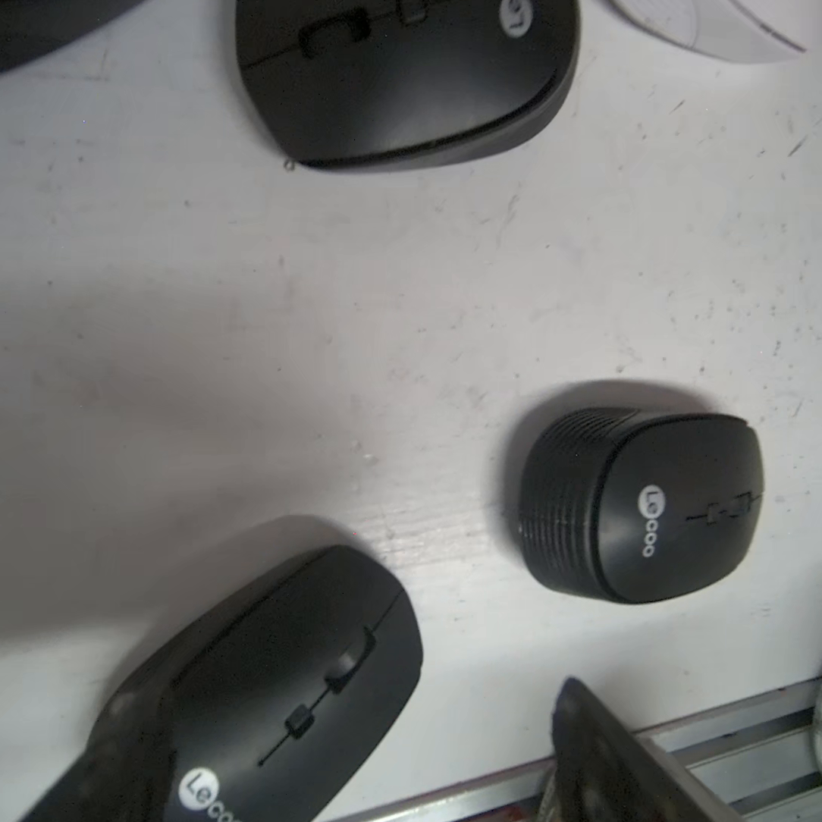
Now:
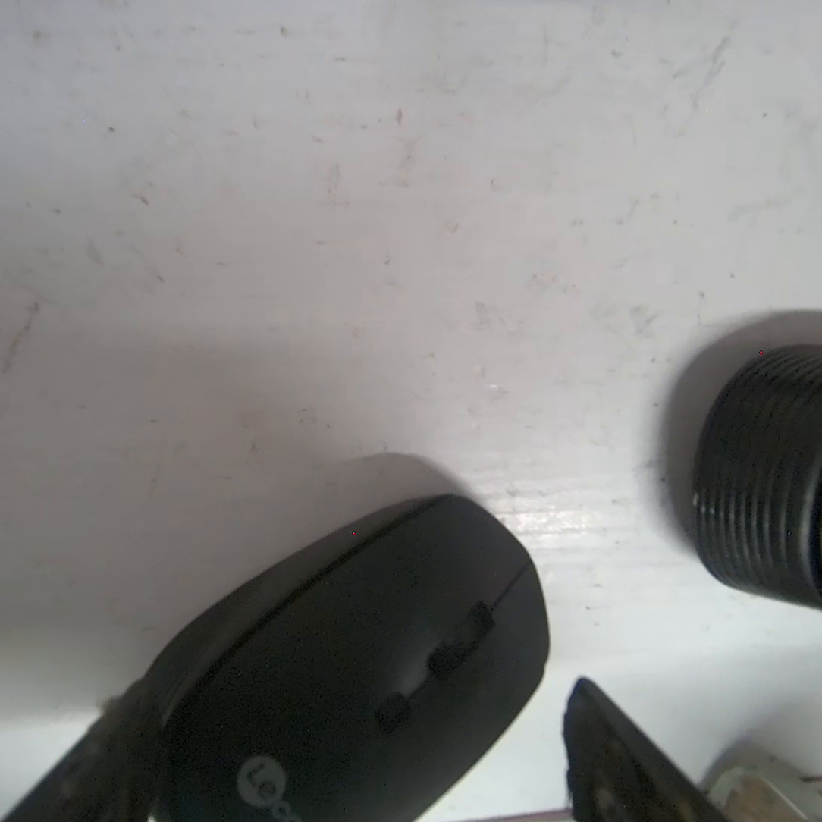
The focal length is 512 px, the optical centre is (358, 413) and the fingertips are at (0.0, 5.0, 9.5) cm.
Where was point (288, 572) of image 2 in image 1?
[216, 618]
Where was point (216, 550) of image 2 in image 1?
[151, 607]
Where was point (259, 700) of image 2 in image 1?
[194, 724]
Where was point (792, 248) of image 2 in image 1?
[578, 337]
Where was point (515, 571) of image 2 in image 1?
[391, 598]
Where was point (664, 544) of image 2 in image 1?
[508, 562]
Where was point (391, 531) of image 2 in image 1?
[293, 579]
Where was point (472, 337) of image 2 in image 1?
[349, 421]
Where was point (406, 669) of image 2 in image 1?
[308, 685]
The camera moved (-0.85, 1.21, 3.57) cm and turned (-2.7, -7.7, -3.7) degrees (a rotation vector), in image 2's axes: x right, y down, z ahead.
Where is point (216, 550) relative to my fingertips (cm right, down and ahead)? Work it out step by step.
In image 1: (151, 607)
Lens distortion: small, but non-square pixels can throw off triangulation
Depth by eye ≈ 12.1 cm
Right of the camera ≈ -3.4 cm
Down from the camera ≈ 3.0 cm
Offset = (right, down, depth) - fingertips = (-3.4, 3.0, 12.1) - (0.0, 5.0, 9.5) = (-3.4, -2.0, 2.6) cm
Would the fingertips close on that exact spot? no
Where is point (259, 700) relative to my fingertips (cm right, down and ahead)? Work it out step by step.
In image 1: (194, 724)
Lens distortion: small, but non-square pixels can throw off triangulation
Depth by eye ≈ 9.9 cm
Right of the camera ≈ -1.9 cm
Down from the camera ≈ 5.2 cm
Offset = (right, down, depth) - fingertips = (-1.9, 5.2, 9.9) - (0.0, 5.0, 9.5) = (-1.9, 0.2, 0.4) cm
Would the fingertips close on that exact spot? yes
